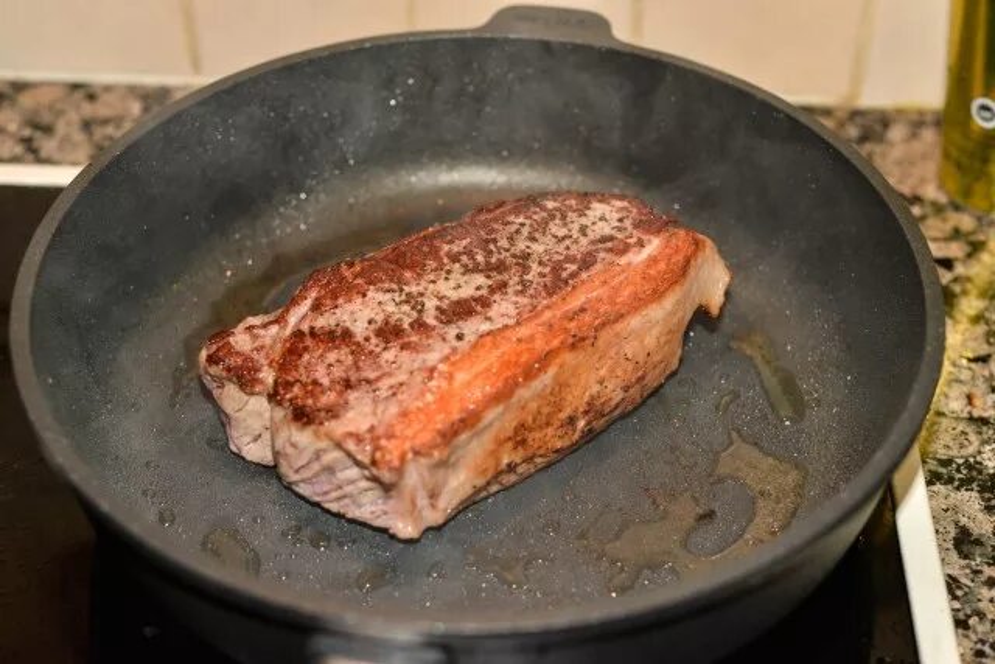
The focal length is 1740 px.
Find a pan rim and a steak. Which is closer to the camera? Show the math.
Pan rim: pixel (538, 619), depth ~ 46.7 cm
Steak: pixel (462, 352), depth ~ 56.9 cm
Compare the depths: 46.7 < 56.9
Closer to the camera: pan rim
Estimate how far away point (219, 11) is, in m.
0.744
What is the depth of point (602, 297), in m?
0.590
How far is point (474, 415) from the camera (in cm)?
55.6
